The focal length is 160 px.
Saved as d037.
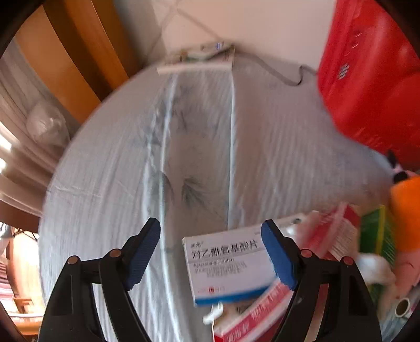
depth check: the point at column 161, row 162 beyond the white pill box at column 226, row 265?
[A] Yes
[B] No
[A]
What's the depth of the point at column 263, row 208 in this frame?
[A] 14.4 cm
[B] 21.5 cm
[A]
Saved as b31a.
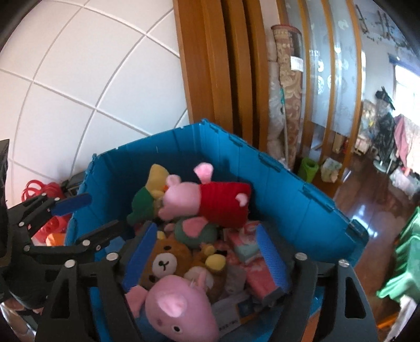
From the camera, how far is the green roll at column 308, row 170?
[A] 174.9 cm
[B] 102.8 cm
[B]
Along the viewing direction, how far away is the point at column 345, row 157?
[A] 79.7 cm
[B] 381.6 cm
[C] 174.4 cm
[A]
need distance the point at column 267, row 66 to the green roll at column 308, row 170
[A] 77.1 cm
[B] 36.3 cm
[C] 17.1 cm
[A]
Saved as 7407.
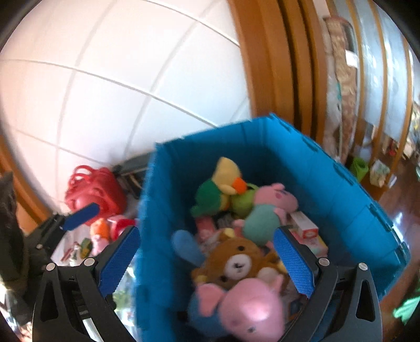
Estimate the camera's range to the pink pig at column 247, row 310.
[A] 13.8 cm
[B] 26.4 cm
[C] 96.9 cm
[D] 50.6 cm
[A]
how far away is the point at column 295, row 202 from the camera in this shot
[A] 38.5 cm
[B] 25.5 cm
[A]
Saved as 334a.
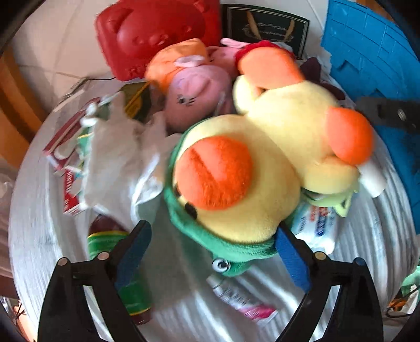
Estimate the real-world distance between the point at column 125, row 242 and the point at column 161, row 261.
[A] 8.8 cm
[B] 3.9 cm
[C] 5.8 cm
[A]
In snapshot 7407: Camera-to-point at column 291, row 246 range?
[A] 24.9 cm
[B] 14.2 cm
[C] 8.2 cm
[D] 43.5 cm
[C]
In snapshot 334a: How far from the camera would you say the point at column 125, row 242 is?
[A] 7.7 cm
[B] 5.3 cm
[A]
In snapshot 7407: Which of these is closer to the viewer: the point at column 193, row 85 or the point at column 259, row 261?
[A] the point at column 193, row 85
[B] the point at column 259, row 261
[B]
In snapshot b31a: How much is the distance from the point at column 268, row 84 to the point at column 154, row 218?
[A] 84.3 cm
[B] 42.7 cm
[A]
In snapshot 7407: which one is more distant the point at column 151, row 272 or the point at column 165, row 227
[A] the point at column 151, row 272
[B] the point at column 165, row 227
[B]
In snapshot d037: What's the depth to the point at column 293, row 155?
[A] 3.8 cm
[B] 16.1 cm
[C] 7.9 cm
[B]
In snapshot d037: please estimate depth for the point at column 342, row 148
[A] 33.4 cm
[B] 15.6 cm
[B]
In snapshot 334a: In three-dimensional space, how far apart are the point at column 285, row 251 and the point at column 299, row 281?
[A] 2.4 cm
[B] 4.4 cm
[A]
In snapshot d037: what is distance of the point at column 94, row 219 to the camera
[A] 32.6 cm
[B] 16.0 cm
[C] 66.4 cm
[B]
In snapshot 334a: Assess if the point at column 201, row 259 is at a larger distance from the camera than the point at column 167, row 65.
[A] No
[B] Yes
[A]
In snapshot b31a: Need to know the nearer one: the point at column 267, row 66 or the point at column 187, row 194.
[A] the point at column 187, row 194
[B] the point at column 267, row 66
[A]
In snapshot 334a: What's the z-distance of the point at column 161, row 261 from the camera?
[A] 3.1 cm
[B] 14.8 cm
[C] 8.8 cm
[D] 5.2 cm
[B]
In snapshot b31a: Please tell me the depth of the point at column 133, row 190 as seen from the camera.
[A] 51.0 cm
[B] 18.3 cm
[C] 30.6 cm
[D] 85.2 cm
[A]
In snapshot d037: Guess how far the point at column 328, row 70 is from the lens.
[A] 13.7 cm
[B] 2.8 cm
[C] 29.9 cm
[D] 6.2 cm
[A]
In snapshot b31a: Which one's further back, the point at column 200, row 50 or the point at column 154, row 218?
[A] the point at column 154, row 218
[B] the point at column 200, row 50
[B]
